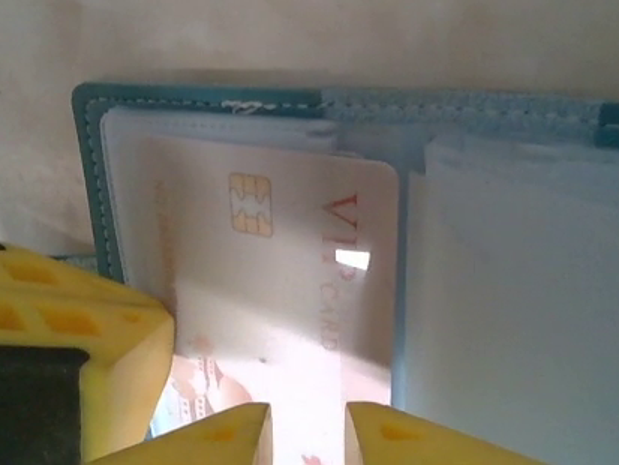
how far apart the surface at 376,237 and the surface at 123,260
Give it in cm. A rough figure will do. Answer in a sentence. The surface at 376,237 and the surface at 123,260 sit about 6 centimetres from each other.
Please report the distance between the lens and the surface at 412,146. Give it in cm. A rough figure will do. Answer in a sentence. The depth of the surface at 412,146 is 9 centimetres.
Would you say the surface at 123,260 or the surface at 39,423 is farther from the camera? Answer in a sentence. Of the surface at 123,260 and the surface at 39,423, the more distant from the viewpoint is the surface at 123,260.
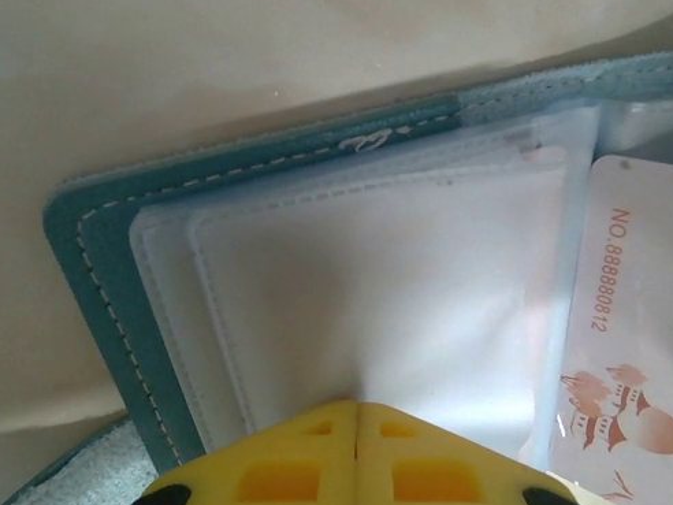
how far apart the surface at 70,481 and the surface at 300,114
Give it in cm. A rough figure will do. Answer in a sentence. The surface at 70,481 and the surface at 300,114 sit about 7 centimetres from each other.
Please report the distance between the lens and the surface at 300,114. Give it in cm. A rough figure will do. Answer in a sentence. The depth of the surface at 300,114 is 7 centimetres.
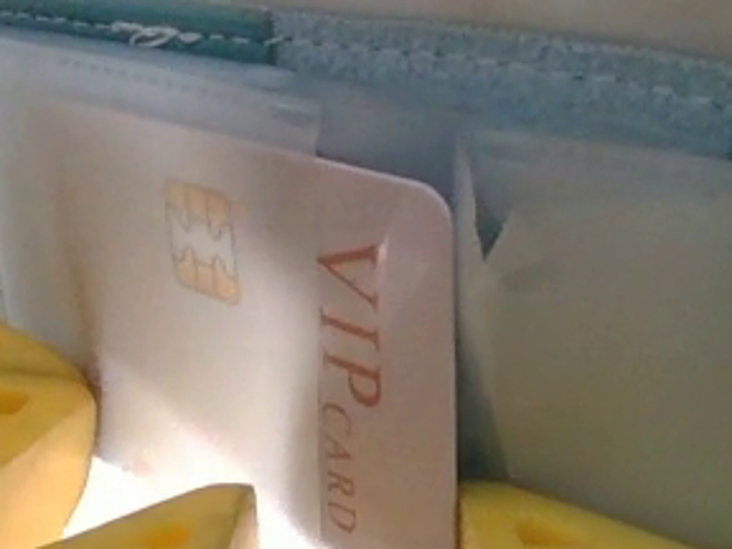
how far apart the surface at 364,407 and the surface at 720,128
Give it in cm. A rough figure will do. Answer in a sentence. The surface at 364,407 and the surface at 720,128 sit about 4 centimetres from each other.
Please report the distance between the lens and the surface at 402,62. Give it in cm. A rough figure will do. Answer in a sentence. The depth of the surface at 402,62 is 8 centimetres.
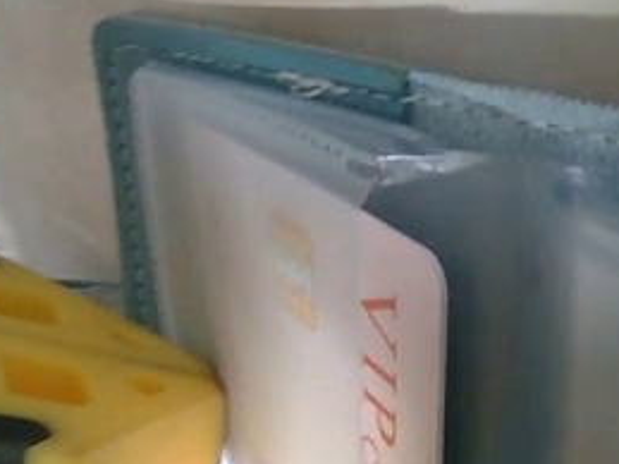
how far apart the surface at 211,326 and the surface at 524,25
Give it in cm. A rough figure will do. Answer in a sentence. The surface at 211,326 and the surface at 524,25 sit about 6 centimetres from each other.
Please report the distance between the lens and the surface at 197,443. Give it in cm. A rough figure will do. Answer in a sentence. The depth of the surface at 197,443 is 12 centimetres.
